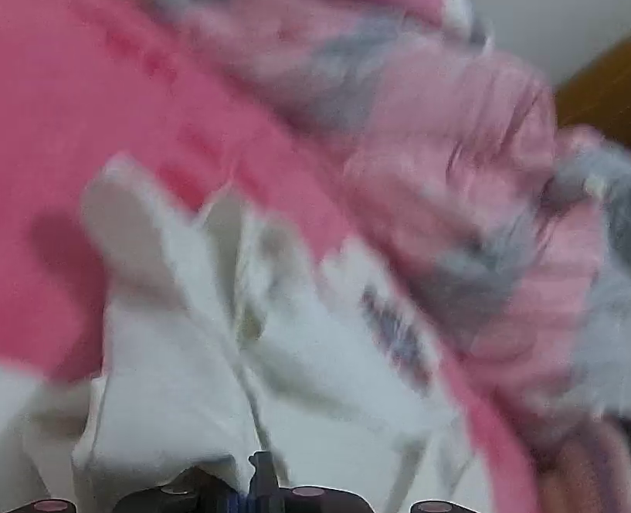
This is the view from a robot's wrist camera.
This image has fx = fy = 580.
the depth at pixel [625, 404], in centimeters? 83.0
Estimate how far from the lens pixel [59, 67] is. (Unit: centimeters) 32.7
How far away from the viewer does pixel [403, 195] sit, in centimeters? 71.1
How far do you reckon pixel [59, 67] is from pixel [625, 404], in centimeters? 91.0
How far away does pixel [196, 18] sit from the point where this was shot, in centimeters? 58.9
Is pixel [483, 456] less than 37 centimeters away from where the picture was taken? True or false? false
